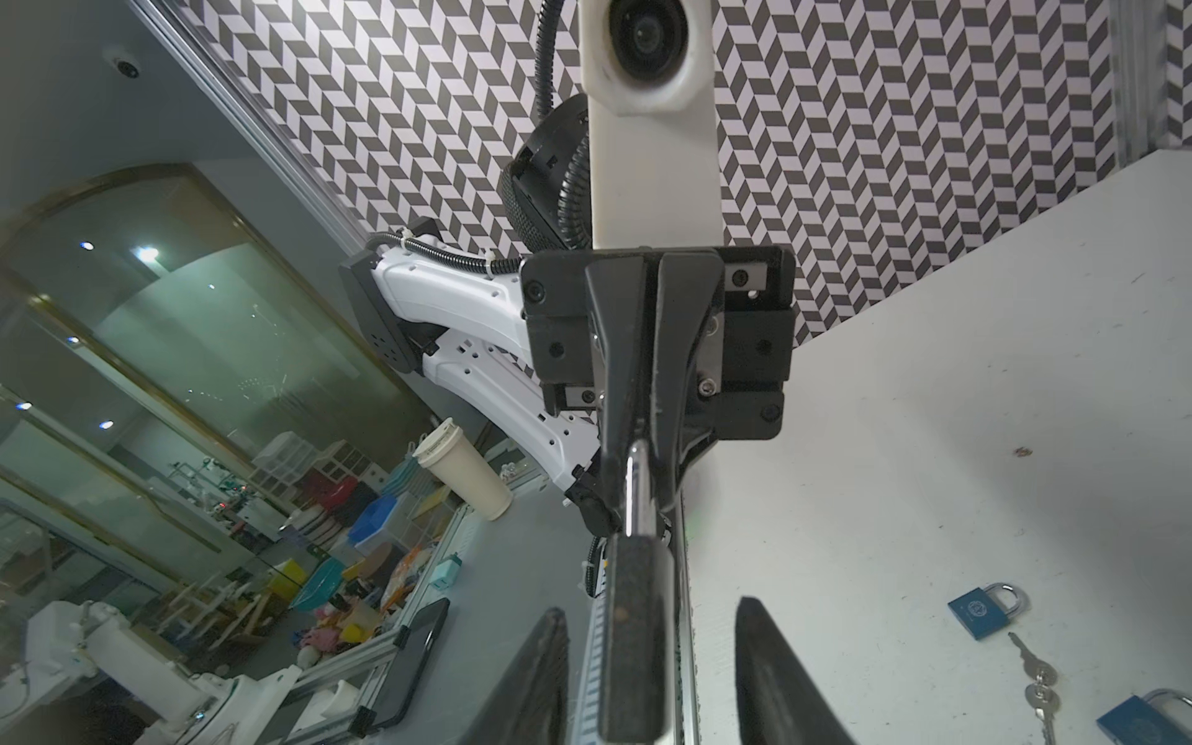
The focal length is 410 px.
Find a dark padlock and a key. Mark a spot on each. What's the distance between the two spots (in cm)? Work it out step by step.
Dark padlock: at (978, 611), depth ~ 28.1 cm
Key: at (1040, 671), depth ~ 24.8 cm
Offset across the image ~ 2.2 cm
Depth offset = 28.1 - 24.8 = 3.3 cm
Distance = sqrt(offset across the image**2 + depth offset**2) = sqrt(2.2**2 + 3.3**2) = 4.0 cm
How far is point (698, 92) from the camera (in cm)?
11.6
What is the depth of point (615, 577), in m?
0.07
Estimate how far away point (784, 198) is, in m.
0.63
